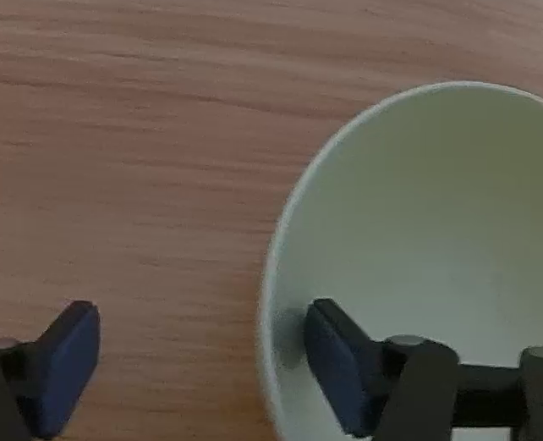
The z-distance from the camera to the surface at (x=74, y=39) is 204 millimetres.
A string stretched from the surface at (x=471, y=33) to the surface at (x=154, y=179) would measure 145 millimetres.
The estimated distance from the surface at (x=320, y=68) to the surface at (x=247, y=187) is 55 millimetres.
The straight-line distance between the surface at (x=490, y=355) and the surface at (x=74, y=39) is 171 millimetres.
